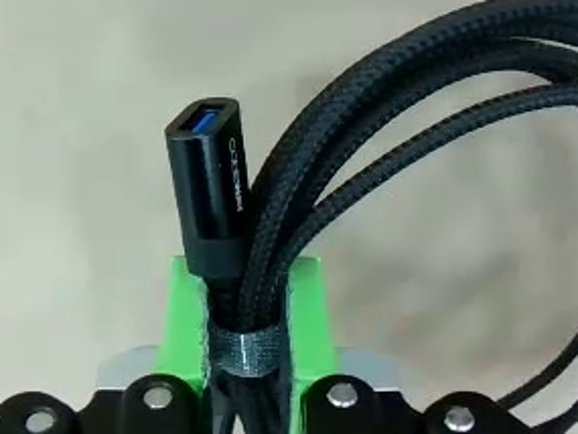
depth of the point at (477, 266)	19 centimetres
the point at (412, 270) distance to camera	19 centimetres
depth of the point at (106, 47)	17 centimetres
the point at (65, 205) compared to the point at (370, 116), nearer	the point at (370, 116)
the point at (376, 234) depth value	19 centimetres
